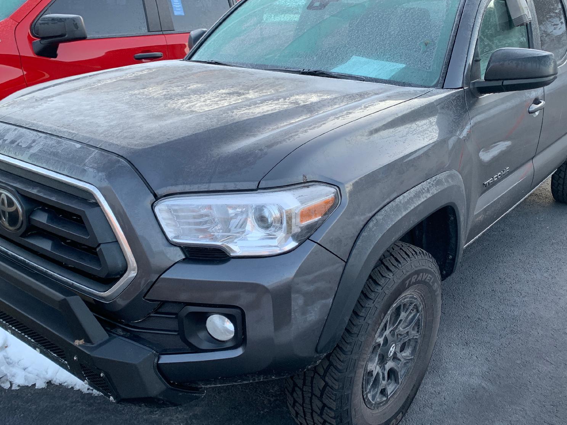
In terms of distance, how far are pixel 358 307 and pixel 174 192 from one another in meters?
0.75

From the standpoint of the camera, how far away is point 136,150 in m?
1.81

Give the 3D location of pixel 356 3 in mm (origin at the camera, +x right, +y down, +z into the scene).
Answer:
(390, -1111, 3033)

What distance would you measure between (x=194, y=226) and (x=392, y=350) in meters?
1.06

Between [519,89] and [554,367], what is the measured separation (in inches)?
55.2

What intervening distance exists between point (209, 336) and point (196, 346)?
5 cm

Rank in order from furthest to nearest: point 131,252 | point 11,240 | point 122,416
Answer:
point 122,416, point 11,240, point 131,252

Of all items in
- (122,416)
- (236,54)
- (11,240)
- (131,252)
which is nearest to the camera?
(131,252)

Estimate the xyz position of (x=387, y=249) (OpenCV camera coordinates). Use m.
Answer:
(0.39, 0.14, 2.12)

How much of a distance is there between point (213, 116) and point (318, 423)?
3.91 ft

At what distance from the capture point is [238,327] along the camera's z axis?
1.73 metres

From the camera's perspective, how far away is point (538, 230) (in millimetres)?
4529

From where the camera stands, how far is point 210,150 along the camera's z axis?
72.8 inches

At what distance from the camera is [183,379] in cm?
178

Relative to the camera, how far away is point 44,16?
4.11 meters

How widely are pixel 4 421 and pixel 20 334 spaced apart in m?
0.64

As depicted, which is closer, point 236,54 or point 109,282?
point 109,282

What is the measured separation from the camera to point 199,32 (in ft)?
12.6

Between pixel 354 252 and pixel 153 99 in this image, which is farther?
pixel 153 99

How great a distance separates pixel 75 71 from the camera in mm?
4297

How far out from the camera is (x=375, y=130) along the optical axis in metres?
2.07

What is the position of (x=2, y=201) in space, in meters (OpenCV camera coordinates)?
(-0.97, -0.04, 1.99)

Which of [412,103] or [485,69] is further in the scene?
[485,69]
